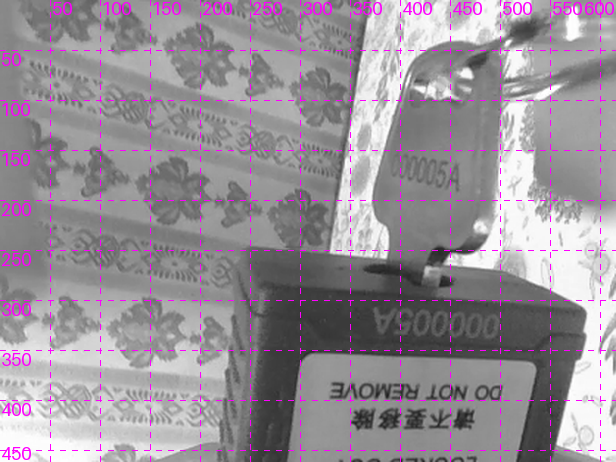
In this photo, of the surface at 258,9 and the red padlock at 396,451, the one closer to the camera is the red padlock at 396,451.
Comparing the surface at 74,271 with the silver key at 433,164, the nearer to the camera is the silver key at 433,164.
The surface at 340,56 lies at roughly 670 mm from the camera.
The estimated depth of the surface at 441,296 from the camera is 59 mm.
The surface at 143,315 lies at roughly 565 mm from the camera.
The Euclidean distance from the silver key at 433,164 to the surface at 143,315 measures 532 mm.
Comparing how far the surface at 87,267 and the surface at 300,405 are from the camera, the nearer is the surface at 300,405.
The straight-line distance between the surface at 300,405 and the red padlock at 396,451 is 13 mm.
